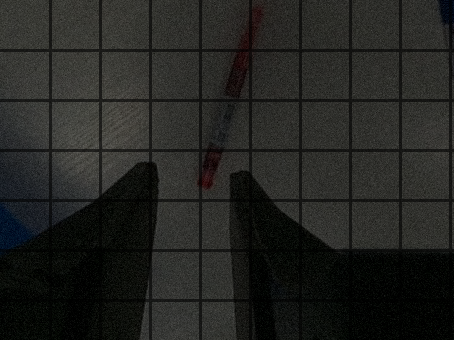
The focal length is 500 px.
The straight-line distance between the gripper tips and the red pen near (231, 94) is 6in.
